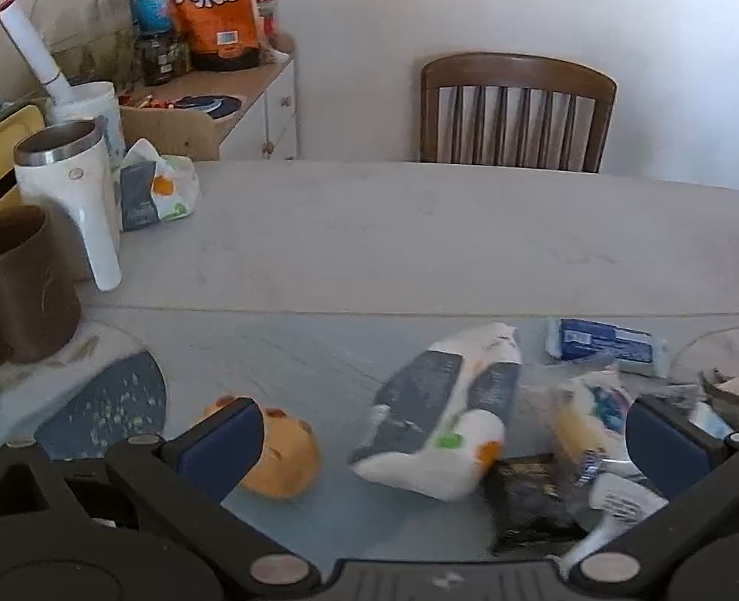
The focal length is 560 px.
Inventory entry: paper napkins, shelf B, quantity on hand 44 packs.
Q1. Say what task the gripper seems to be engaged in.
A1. picking up or sorting tabletop items

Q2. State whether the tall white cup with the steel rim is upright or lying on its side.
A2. upright

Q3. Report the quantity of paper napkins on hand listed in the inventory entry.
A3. 44 packs

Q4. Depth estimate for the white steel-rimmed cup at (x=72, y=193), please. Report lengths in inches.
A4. ~16.5 inches

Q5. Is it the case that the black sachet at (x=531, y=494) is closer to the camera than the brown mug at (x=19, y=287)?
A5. Yes

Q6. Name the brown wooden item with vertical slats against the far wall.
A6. a chair

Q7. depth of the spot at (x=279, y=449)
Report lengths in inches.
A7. ~11.3 inches

